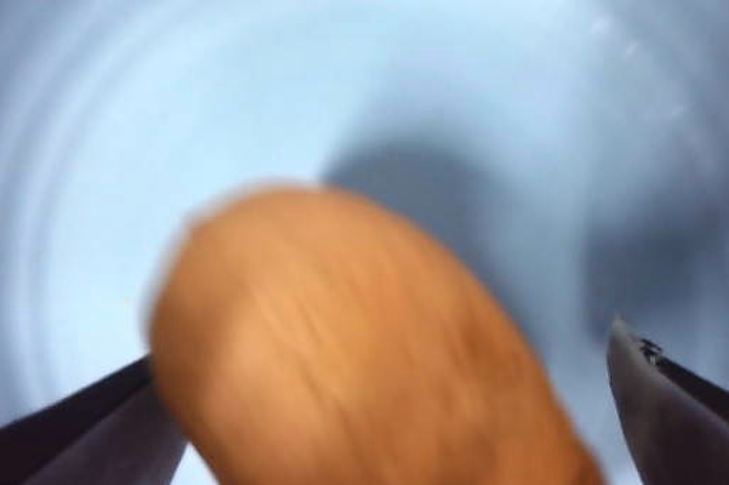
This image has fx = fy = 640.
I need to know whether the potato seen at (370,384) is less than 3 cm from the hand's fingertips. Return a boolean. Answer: false
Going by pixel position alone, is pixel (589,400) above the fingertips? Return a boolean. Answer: false
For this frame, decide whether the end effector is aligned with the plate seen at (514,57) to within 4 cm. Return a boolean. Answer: false
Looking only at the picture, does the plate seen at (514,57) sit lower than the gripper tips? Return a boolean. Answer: false
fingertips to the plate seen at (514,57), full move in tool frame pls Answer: right 2.2 cm, up 5.7 cm and forward 2.4 cm
